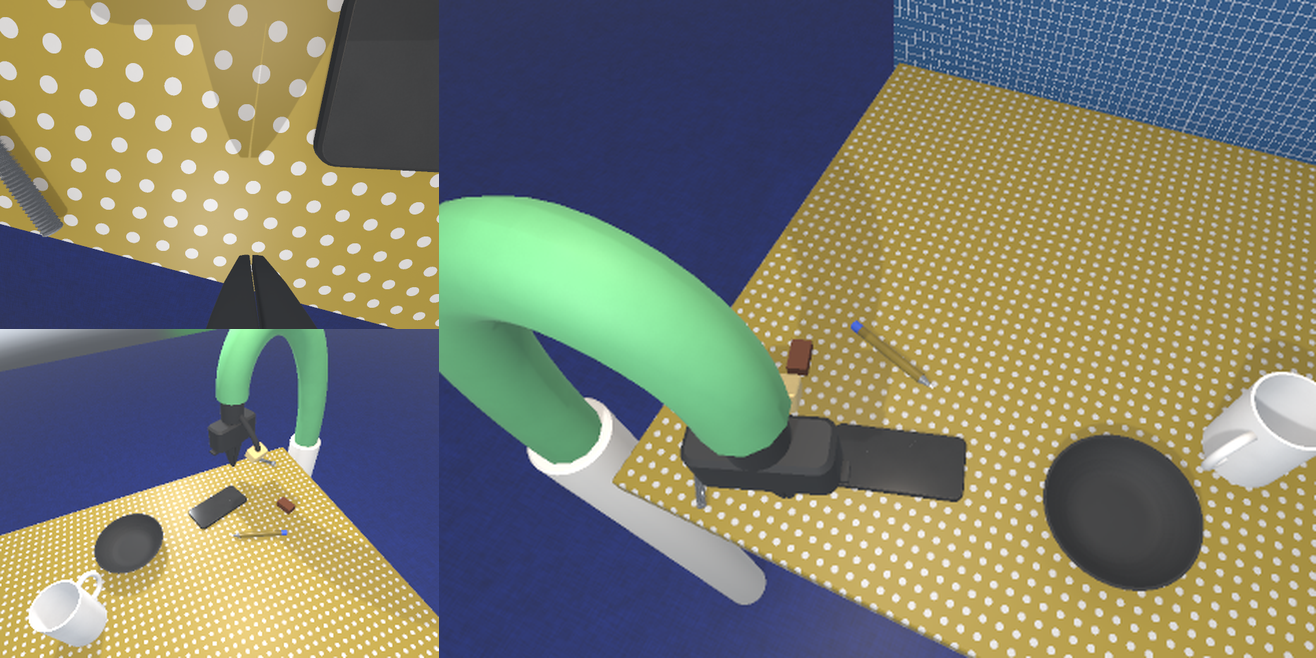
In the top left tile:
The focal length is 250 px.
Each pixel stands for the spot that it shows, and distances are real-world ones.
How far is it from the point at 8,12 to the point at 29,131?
0.151ft

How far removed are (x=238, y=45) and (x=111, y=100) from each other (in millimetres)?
57

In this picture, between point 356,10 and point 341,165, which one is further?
point 341,165

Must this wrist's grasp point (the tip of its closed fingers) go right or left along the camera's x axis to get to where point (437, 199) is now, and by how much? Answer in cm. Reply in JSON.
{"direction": "right", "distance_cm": 9.6}

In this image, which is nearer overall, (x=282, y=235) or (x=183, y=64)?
(x=183, y=64)

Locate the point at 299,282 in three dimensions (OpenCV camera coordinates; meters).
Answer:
(0.046, 0.068, 0.143)

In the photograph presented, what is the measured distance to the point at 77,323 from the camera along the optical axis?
149.6cm

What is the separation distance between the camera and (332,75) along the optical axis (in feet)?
0.308

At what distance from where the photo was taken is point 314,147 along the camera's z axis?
0.356 feet

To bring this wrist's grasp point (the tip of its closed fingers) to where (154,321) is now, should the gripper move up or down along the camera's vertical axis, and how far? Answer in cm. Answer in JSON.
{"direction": "down", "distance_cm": 90.2}

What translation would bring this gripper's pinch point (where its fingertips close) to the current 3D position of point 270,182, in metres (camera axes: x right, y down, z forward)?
(0.013, -0.026, 0.030)

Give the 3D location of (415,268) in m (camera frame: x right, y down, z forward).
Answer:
(0.109, 0.058, 0.138)

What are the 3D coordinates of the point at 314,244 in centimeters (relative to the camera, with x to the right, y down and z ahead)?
(5.1, 4.3, 13.3)

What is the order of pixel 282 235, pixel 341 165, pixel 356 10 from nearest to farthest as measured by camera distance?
pixel 356 10, pixel 341 165, pixel 282 235

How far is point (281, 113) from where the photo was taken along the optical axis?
106 millimetres

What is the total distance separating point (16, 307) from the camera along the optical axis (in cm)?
144.8

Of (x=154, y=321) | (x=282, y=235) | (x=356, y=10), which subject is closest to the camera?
(x=356, y=10)

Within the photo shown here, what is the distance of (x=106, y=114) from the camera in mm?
107

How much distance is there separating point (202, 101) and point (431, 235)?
13.6 centimetres

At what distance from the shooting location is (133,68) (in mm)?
100

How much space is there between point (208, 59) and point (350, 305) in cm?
16.0

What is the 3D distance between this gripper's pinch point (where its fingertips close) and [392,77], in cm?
8.6

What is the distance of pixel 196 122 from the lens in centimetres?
10.8

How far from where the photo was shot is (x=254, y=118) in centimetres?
10.7

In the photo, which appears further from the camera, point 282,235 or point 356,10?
point 282,235

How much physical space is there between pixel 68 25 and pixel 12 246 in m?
1.630

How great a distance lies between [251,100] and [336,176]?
0.055 m
